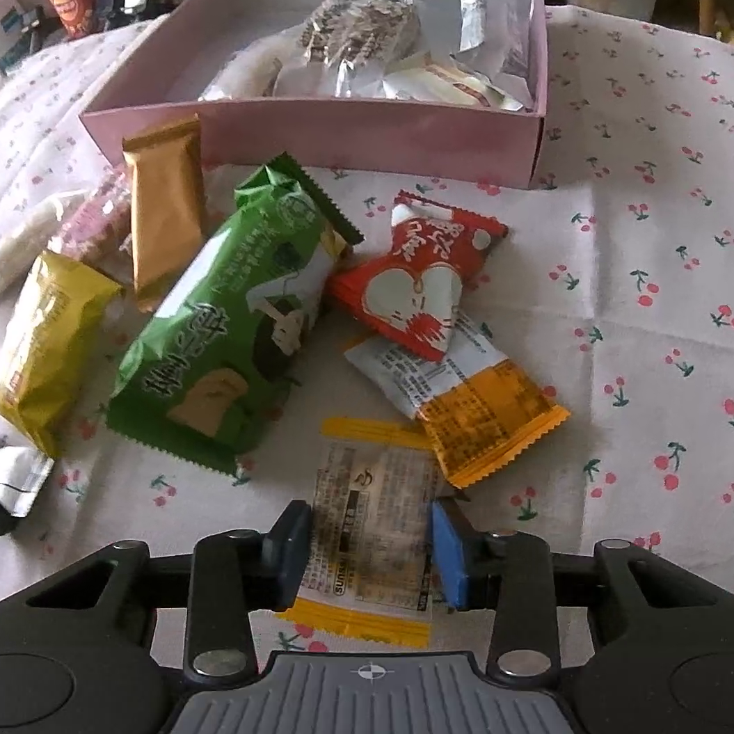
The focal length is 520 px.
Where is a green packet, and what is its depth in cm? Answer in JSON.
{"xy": [200, 378], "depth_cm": 16.2}
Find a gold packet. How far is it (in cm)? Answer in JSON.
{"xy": [165, 155], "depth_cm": 21.6}
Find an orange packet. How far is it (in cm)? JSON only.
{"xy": [478, 406], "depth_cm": 17.5}
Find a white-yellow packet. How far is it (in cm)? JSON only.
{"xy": [366, 579], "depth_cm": 14.3}
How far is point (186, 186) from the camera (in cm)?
21.2
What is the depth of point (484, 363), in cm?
18.4
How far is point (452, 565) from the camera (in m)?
0.097
